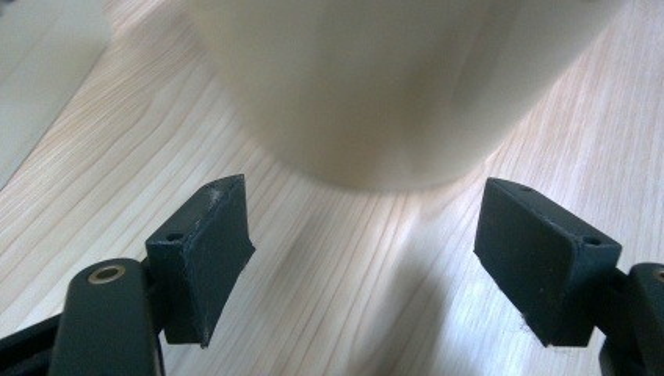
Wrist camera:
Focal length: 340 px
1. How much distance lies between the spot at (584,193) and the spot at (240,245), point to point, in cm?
13.1
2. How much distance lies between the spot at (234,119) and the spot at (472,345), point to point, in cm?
12.6
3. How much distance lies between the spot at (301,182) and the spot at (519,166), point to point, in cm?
8.9
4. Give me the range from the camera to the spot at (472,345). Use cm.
10.9
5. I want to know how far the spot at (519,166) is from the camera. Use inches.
5.4
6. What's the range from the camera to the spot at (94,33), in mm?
159
